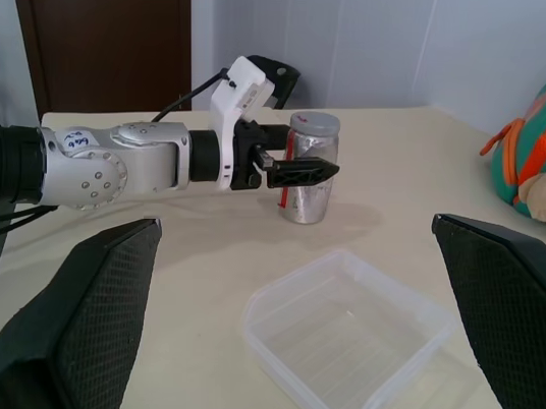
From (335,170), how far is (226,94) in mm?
130

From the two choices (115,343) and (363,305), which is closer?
(115,343)

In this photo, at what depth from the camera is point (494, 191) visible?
55.6 cm

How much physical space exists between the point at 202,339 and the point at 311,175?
180 millimetres

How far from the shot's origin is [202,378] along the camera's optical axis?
0.259m

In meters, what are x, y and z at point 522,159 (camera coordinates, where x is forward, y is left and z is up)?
(0.506, -0.311, 0.057)

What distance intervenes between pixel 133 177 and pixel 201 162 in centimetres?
5.8

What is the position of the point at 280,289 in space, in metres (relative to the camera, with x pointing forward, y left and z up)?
(0.308, -0.006, -0.064)

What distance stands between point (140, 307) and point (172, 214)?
341mm

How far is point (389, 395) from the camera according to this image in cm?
25.5

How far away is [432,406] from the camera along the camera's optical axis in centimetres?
26.3

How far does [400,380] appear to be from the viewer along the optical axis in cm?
26.1

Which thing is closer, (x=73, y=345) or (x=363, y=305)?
(x=73, y=345)

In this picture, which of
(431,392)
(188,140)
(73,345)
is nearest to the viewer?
(73,345)

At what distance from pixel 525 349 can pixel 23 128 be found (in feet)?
1.058

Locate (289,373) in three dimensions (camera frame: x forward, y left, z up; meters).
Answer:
(0.259, -0.011, -0.108)

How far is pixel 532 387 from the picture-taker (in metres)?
0.067

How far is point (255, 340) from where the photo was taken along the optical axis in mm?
285

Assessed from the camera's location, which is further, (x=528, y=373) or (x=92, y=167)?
(x=92, y=167)

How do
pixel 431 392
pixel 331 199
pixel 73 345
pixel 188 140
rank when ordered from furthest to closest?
pixel 331 199
pixel 188 140
pixel 431 392
pixel 73 345

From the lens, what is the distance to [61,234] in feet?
1.199

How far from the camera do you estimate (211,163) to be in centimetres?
35.7

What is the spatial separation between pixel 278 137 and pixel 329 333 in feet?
0.631
